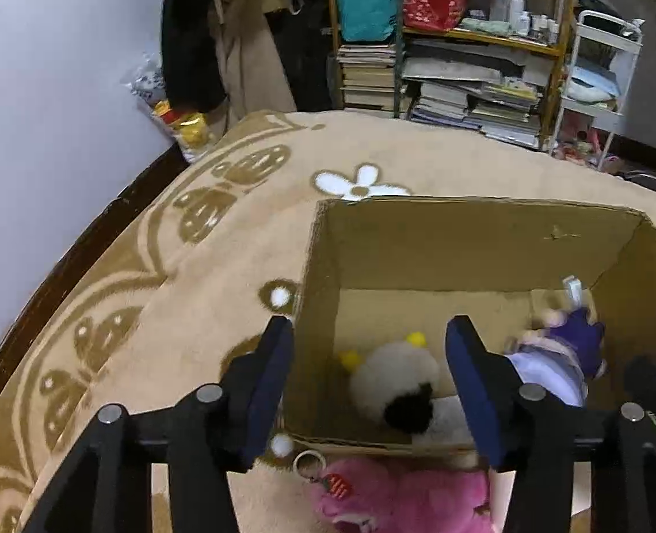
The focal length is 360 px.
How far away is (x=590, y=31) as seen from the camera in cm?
56.5

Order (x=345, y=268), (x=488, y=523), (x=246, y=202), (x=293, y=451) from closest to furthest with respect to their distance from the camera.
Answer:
(x=488, y=523), (x=293, y=451), (x=345, y=268), (x=246, y=202)

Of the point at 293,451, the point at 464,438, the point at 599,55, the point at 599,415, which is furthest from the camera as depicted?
the point at 599,55

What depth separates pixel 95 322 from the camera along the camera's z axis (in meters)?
0.332

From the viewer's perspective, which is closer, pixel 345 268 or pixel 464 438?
pixel 464 438

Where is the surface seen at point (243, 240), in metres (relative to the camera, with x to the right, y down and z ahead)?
(-0.087, -0.025, 0.355)

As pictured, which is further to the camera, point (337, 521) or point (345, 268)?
point (345, 268)

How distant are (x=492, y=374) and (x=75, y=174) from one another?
47.31 inches

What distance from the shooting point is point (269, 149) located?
1.587 ft

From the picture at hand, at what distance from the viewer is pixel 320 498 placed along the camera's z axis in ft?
0.599

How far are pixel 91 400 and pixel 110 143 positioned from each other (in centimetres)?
99.4

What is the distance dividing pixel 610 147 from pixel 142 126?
1745 mm

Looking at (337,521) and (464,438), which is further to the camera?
(464,438)

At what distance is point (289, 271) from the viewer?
328mm

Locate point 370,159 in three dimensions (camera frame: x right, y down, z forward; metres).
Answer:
(0.052, -0.135, 0.432)

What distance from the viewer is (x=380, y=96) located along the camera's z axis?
3.242 ft

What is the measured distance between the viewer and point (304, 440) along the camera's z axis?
5.54 inches

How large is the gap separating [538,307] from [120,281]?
17.15 inches

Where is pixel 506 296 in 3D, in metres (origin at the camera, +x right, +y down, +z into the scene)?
(0.153, 0.029, 0.280)

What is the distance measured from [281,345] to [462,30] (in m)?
1.023

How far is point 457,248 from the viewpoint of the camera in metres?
0.242

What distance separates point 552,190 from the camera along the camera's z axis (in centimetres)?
36.5

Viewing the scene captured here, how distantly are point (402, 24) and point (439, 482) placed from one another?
1011mm
